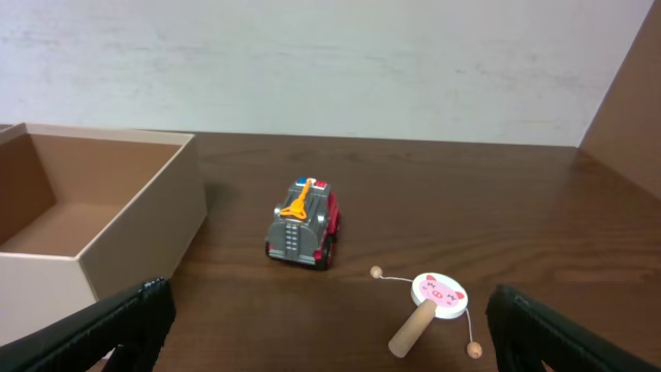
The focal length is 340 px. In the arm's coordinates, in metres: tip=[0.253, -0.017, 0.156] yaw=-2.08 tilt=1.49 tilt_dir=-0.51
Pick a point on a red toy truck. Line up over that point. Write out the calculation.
Red toy truck: pixel (305, 224)
Spot straight below the gripper: below the picture
Error right in the picture ≈ -0.019 m
Error up in the picture ≈ 0.171 m
Picture right, in the arm's axes = (cos(yaw), sin(yaw)) = (cos(-2.08), sin(-2.08)) = (-0.487, -0.873)
Picture up, in the arm's axes = (-sin(yaw), cos(yaw)) = (0.873, -0.487)
Move = error right · picture right + error up · picture up = -0.019 · (-0.487, -0.873) + 0.171 · (0.873, -0.487) = (0.159, -0.067) m
New position = tip + move = (0.253, -0.017) + (0.159, -0.067) = (0.412, -0.084) m
Length of the move = √(0.159² + (-0.067)²) = 0.173 m
Already lined up (within 0.02 m)? 0.173 ≥ 0.02, so no
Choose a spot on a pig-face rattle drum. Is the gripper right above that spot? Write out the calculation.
Pig-face rattle drum: pixel (429, 306)
Spot straight below the gripper: below the picture
Error right in the picture ≈ 0.088 m
Error up in the picture ≈ 0.133 m
Picture right, in the arm's axes = (cos(yaw), sin(yaw)) = (cos(-2.08), sin(-2.08)) = (-0.487, -0.873)
Picture up, in the arm's axes = (-sin(yaw), cos(yaw)) = (0.873, -0.487)
Move = error right · picture right + error up · picture up = 0.088 · (-0.487, -0.873) + 0.133 · (0.873, -0.487) = (0.073, -0.142) m
New position = tip + move = (0.253, -0.017) + (0.073, -0.142) = (0.326, -0.159) m
Length of the move = √(0.073² + (-0.142)²) = 0.160 m
Lined up (within 0.02 m)? 0.160 ≥ 0.02, so no
